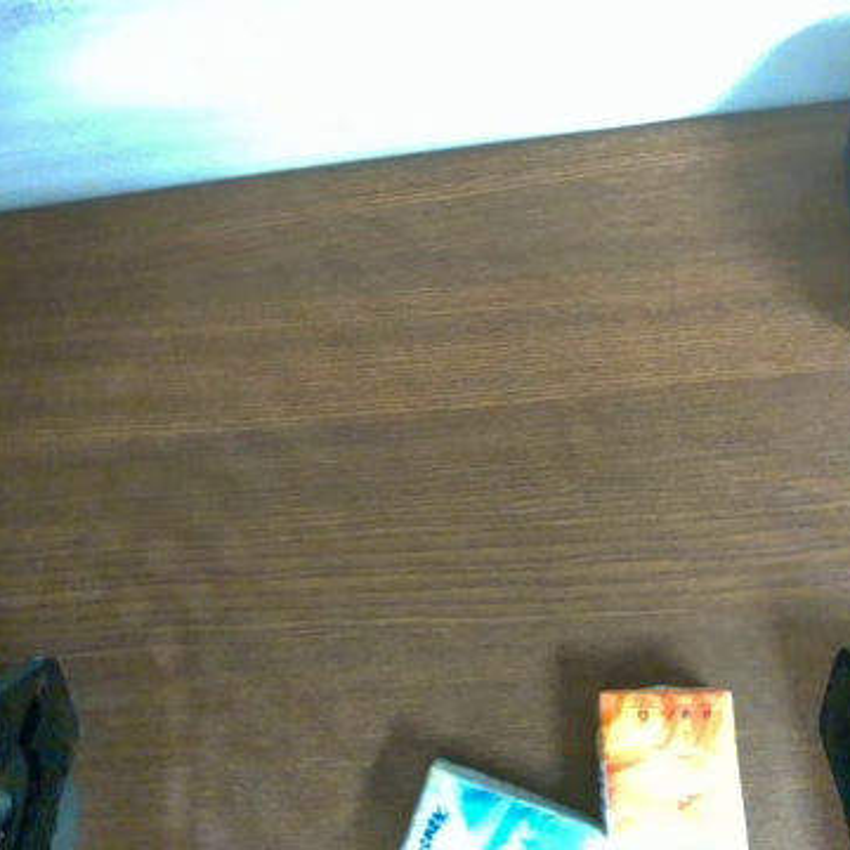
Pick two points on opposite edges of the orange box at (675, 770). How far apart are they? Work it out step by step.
True size ≈ 5.4 cm
Endpoints: (602, 776), (738, 765)
Size in pixels = √((738 − 602)² + (776 − 765)²) = 136 px
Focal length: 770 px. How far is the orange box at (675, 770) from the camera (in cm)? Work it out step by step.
Depth = focal length × true size ÷ size in pixels = 770 × 5.4 ÷ 136 = 30.6 cm
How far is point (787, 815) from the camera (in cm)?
31.9
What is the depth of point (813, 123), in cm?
40.5
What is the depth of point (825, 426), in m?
0.361
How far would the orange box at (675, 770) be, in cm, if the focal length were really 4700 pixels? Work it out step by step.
Depth = focal length × true size ÷ size in pixels = 4700 × 5.4 ÷ 136 = 186.6 cm
